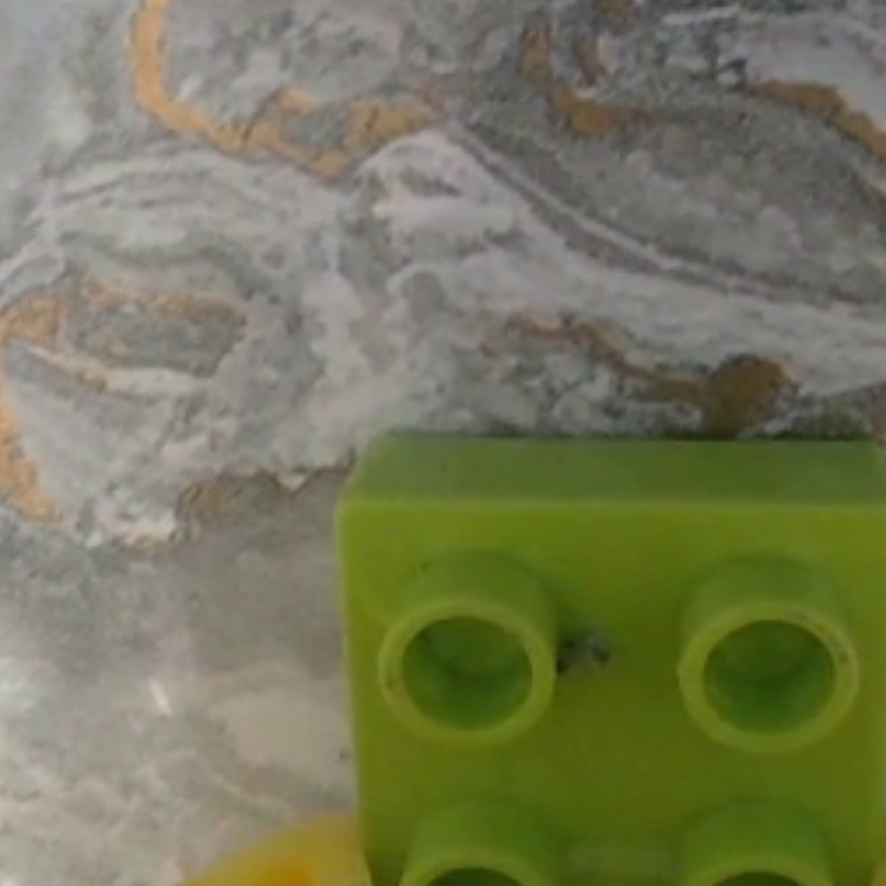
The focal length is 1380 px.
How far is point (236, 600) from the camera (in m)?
0.089
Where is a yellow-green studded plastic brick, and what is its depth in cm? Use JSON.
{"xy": [625, 649], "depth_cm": 7.8}
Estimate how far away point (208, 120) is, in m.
0.078
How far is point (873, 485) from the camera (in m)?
0.078
